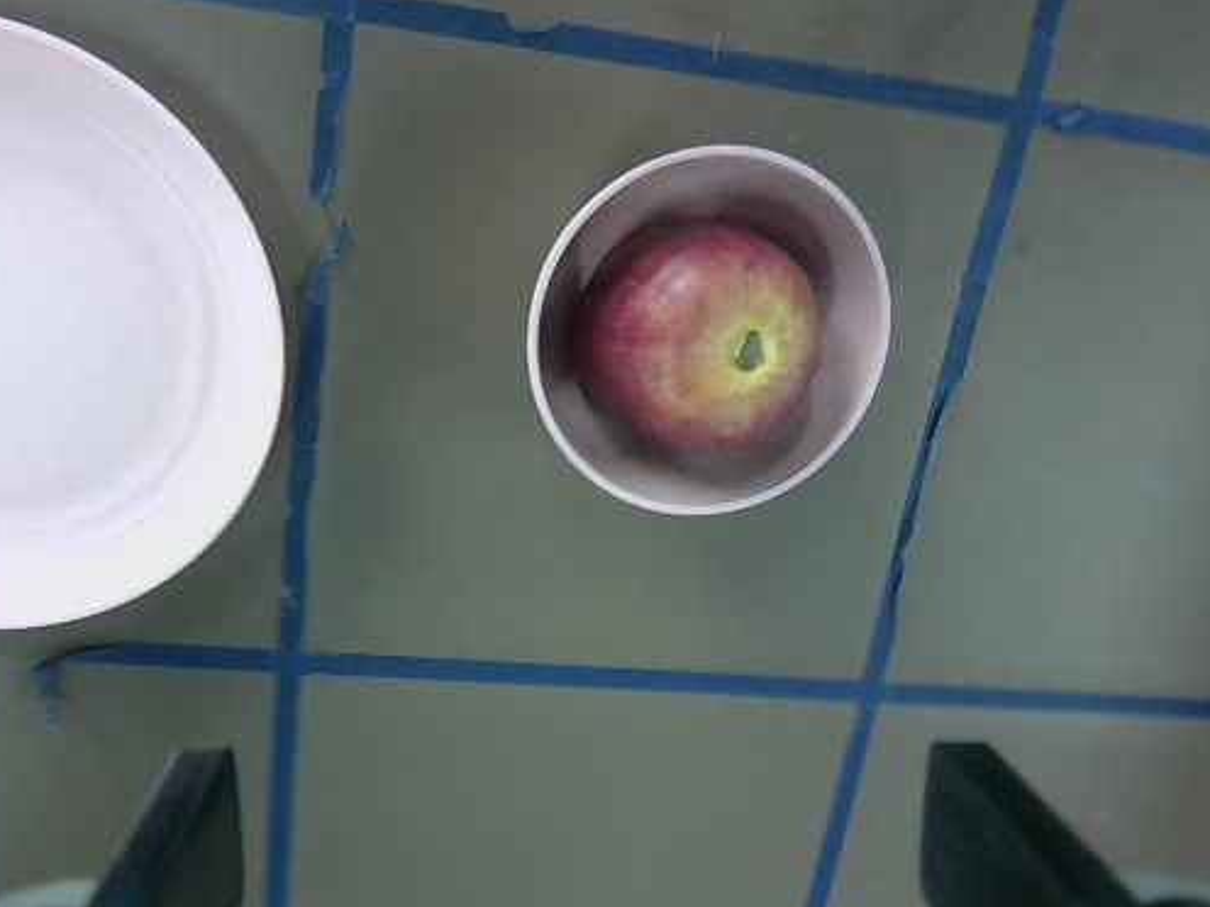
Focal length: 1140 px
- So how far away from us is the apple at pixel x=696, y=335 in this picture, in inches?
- 13.8 inches
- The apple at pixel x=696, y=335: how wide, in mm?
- 78 millimetres
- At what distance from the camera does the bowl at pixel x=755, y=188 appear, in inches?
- 14.7 inches
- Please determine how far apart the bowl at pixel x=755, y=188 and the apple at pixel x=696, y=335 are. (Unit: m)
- 0.060 metres
